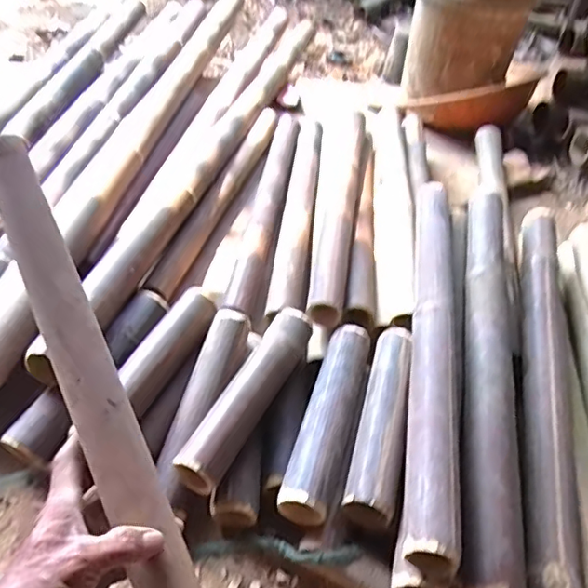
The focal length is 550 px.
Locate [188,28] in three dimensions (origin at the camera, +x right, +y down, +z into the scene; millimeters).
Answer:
(-310, -780, 1615)

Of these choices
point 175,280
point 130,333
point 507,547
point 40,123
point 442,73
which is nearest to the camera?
point 507,547

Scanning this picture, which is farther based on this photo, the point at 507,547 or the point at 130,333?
the point at 130,333

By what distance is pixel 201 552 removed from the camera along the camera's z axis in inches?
25.28

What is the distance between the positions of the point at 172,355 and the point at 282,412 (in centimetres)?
16.3

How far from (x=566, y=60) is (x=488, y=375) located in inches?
40.13

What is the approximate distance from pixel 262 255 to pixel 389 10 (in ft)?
6.341

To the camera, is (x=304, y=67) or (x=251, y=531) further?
(x=304, y=67)

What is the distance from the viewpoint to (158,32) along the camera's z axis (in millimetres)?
1601

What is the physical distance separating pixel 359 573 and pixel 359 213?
2.045 ft

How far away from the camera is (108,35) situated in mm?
1614

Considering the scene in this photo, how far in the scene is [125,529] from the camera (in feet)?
1.359

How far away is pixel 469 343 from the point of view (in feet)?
2.456

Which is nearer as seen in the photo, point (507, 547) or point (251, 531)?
point (507, 547)

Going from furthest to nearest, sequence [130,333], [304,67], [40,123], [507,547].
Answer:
[304,67], [40,123], [130,333], [507,547]

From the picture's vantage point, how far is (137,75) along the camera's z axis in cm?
138.0

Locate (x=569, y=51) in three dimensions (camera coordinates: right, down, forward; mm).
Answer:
(660, -580, 1315)

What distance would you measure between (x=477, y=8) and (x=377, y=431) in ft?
3.433

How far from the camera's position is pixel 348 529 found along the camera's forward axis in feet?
2.067

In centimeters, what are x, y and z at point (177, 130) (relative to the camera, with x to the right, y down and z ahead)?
(-25.7, -35.9, 121.0)

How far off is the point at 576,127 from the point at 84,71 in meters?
1.204

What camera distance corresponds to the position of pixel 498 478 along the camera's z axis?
0.607 m

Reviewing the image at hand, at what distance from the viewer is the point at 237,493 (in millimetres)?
637
